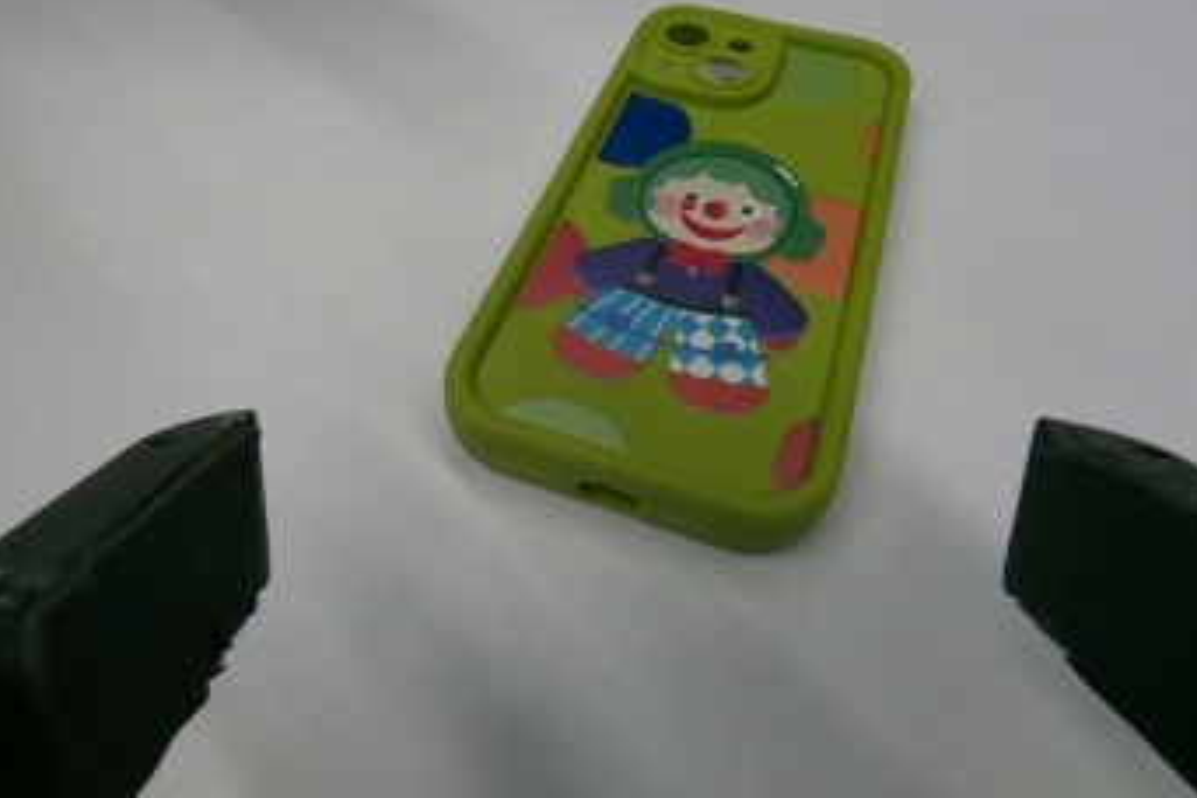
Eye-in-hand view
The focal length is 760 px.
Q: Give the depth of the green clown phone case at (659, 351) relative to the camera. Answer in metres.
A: 0.148 metres
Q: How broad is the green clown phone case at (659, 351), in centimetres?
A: 7.3 centimetres
